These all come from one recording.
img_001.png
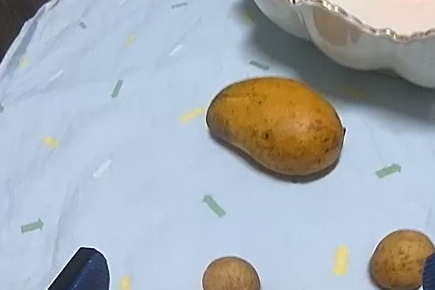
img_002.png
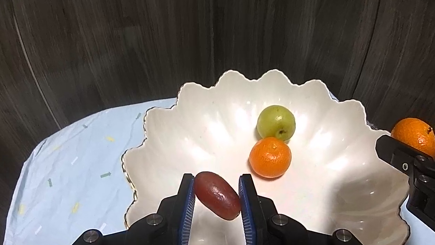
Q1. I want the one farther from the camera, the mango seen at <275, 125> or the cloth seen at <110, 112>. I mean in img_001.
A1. The cloth, it's more distant.

